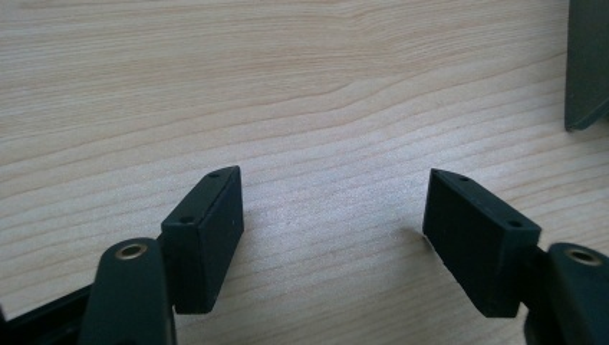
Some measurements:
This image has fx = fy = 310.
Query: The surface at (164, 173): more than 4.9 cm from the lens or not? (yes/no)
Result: Yes
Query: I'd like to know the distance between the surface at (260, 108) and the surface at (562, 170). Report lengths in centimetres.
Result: My estimate is 12.7 cm.
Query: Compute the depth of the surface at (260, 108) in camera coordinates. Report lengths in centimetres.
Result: About 13.6 cm.
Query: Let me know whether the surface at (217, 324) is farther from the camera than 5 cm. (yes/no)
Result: Yes
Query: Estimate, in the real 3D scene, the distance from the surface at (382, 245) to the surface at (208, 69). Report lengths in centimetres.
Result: I'd say 11.0 cm.
